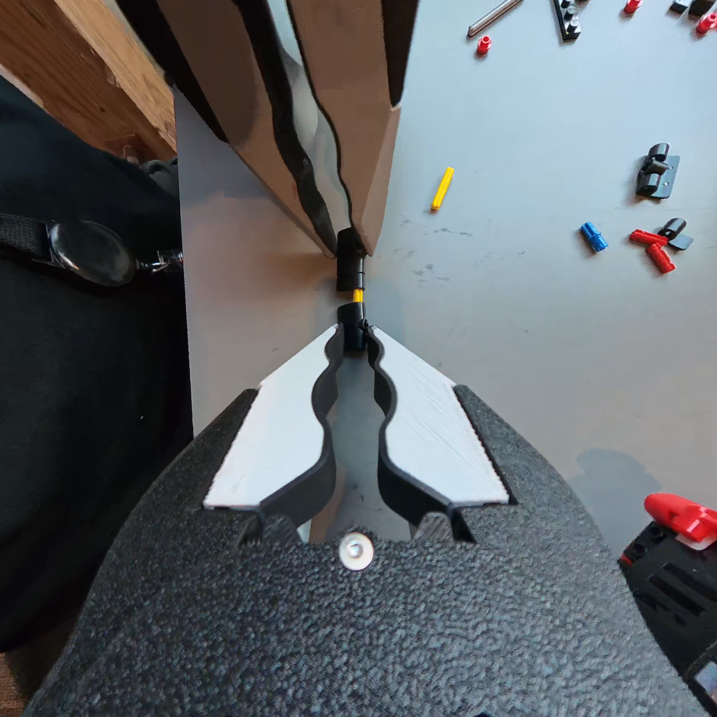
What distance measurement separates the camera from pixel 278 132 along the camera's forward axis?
111mm

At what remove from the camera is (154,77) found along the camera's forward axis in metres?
0.751

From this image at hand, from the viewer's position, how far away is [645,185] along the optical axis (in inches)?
5.84

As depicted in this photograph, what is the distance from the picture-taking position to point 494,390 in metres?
0.148

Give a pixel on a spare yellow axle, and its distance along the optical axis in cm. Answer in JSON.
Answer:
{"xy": [442, 189], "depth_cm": 15.7}

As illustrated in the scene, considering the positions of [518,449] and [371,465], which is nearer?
[518,449]

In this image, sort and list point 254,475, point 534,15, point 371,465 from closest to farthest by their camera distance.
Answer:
point 254,475 → point 371,465 → point 534,15

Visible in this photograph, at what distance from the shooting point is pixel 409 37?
0.083 metres

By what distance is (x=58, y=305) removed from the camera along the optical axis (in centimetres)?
12.8

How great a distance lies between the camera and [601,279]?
0.151 meters

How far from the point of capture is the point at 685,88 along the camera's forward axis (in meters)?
0.159

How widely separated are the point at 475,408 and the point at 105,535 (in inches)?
7.61

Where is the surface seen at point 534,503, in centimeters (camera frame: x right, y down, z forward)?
(3.7, 3.1, 6.3)

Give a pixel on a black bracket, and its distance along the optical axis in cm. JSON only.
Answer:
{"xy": [657, 176], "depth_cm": 14.7}

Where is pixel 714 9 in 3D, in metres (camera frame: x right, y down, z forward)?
(0.191, -0.187, 0.161)

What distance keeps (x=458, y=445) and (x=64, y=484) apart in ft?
0.541

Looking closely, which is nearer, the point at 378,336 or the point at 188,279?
the point at 378,336

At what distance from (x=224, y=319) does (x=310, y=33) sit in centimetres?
12.1

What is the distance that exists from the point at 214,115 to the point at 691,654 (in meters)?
0.215

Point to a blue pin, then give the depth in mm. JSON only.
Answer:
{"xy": [593, 236], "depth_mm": 149}
